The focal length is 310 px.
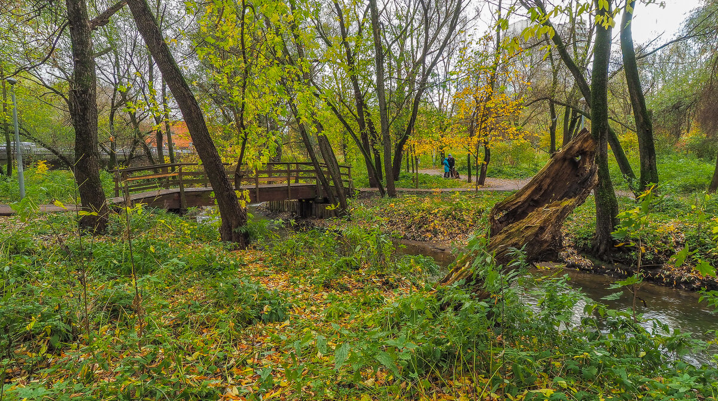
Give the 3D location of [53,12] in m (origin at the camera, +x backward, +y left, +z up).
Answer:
(-6.95, 6.75, 4.17)

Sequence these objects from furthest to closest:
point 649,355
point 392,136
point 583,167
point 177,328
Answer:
point 392,136
point 583,167
point 177,328
point 649,355

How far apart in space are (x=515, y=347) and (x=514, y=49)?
7.70 ft

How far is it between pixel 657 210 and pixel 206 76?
18.3 metres

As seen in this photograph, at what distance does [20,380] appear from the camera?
2.09 meters

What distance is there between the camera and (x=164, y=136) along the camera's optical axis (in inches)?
797

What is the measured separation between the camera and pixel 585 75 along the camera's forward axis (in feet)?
35.3

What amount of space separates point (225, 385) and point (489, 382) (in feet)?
6.03

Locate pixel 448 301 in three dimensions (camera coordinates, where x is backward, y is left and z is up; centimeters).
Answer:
(-314, -89, -101)

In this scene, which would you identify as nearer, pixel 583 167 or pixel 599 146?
pixel 583 167

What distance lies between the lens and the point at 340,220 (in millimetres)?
9406

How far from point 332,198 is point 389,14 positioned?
928 cm

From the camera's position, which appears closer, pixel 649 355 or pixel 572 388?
pixel 572 388

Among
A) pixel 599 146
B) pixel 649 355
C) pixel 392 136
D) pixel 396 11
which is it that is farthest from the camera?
pixel 392 136

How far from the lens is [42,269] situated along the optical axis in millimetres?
3424

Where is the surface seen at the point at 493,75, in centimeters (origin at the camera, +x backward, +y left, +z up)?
(-1254, -535, 499)

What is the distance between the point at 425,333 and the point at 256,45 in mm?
6050

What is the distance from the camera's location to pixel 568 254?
7.45m

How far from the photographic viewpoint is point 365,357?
2094mm

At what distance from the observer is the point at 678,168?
1469cm

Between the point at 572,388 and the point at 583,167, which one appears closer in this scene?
the point at 572,388

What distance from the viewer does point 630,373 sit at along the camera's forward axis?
2254mm

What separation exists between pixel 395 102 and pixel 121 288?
40.1 ft
